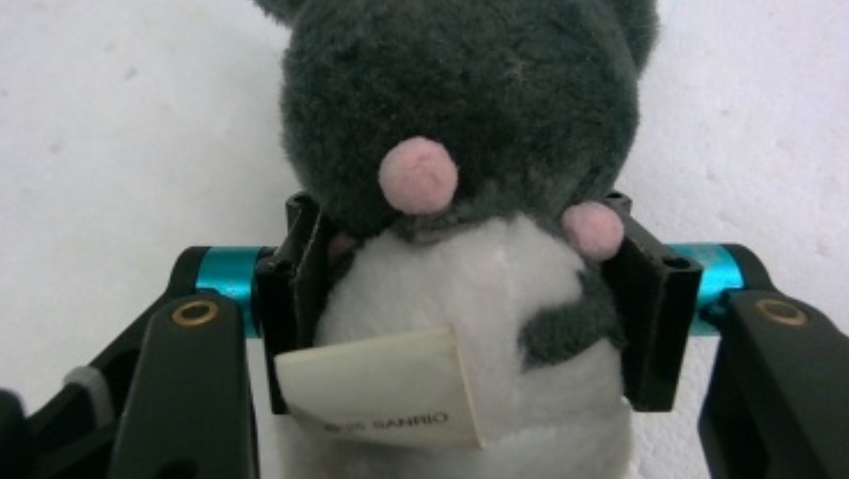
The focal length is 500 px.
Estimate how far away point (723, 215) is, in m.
0.14
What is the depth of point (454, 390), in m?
0.06
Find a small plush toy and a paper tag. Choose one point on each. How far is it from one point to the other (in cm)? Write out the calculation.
Small plush toy: pixel (470, 47), depth ~ 6.9 cm
Paper tag: pixel (373, 390), depth ~ 6.2 cm
Gap in the image plane ~ 4.7 cm
Depth gap = 6.9 - 6.2 = 0.7 cm
Straight-line distance = sqrt(gap in the image plane**2 + depth gap**2) = sqrt(4.7**2 + 0.7**2) = 4.8 cm
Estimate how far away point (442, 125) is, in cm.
7.0
